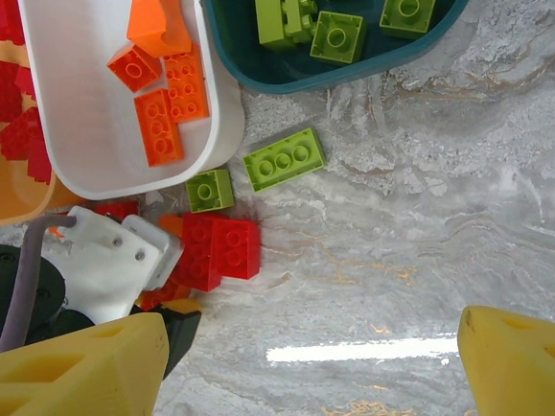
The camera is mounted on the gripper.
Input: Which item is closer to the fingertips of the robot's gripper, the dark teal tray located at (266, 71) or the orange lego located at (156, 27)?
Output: dark teal tray
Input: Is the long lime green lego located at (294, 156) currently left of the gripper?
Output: yes
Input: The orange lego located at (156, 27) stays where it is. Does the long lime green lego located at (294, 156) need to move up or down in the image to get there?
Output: up
